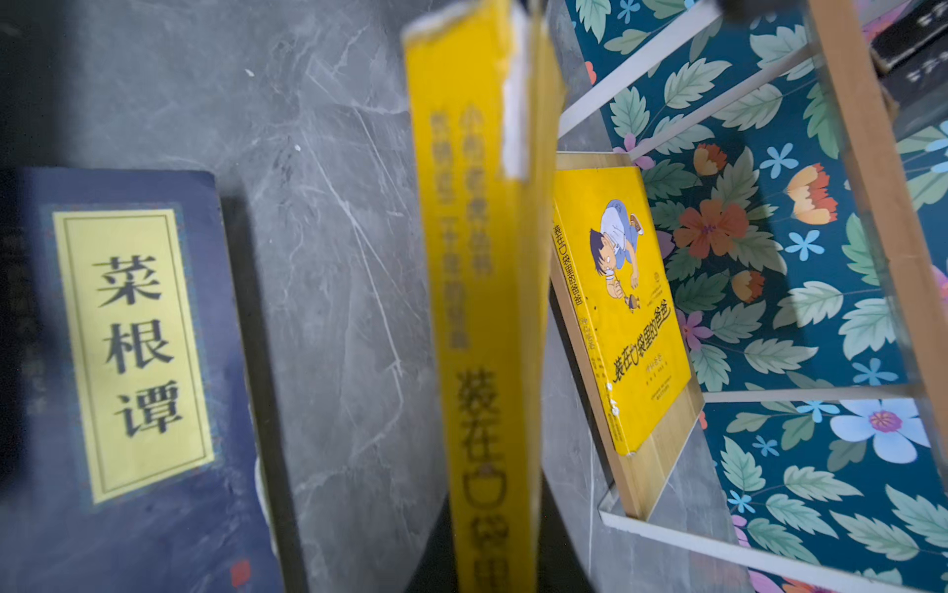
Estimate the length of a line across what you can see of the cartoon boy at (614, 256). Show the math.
Actual span: about 8.6 cm
Edge pixels: (612, 297), (619, 200)
Apparent span = sqrt((619 - 612)^2 + (297 - 200)^2) = 97 px
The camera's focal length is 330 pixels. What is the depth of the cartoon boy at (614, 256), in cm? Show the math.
Depth = focal length * actual span / apparent span = 330 * 8.6 / 97 = 29.3 cm
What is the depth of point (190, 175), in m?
0.13
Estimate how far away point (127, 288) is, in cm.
11.8
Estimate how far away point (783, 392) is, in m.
0.34
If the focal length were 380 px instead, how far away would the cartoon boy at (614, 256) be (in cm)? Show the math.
Depth = focal length * actual span / apparent span = 380 * 8.6 / 97 = 33.7 cm
